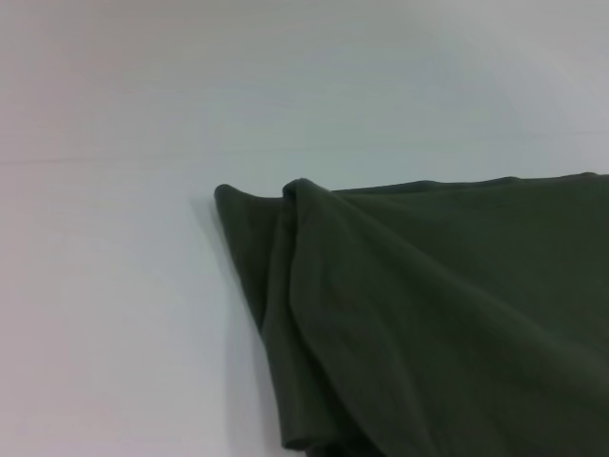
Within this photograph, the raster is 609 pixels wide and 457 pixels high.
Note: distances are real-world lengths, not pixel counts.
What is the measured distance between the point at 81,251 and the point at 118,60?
0.212m

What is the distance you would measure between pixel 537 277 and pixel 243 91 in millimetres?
245

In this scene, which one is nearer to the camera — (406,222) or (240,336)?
(240,336)

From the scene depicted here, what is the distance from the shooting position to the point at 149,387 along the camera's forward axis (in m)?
0.236

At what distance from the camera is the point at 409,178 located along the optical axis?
0.386 meters

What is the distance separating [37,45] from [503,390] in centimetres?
39.9

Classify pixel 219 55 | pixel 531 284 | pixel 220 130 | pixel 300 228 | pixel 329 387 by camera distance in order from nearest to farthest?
pixel 329 387 < pixel 300 228 < pixel 531 284 < pixel 220 130 < pixel 219 55

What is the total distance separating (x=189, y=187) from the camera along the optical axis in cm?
34.0

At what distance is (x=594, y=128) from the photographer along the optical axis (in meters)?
0.492

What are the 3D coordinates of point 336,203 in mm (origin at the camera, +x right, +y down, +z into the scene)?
(19, -15, 297)

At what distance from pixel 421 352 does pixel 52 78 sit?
313mm

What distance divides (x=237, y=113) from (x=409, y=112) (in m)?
0.139

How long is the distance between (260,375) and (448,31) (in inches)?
18.87

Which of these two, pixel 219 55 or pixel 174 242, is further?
pixel 219 55

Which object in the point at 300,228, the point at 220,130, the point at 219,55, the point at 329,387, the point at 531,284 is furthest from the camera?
the point at 219,55

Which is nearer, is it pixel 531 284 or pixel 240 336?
pixel 240 336

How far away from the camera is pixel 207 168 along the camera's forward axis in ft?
1.171

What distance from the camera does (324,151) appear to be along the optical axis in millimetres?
394

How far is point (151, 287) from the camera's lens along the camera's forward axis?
27.7 cm

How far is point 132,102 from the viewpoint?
40.1 centimetres

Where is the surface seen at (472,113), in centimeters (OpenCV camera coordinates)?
(14.1, -9.7, 47.4)

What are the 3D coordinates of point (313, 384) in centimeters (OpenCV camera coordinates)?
(0.6, 6.0, 23.2)

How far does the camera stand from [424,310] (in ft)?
0.925
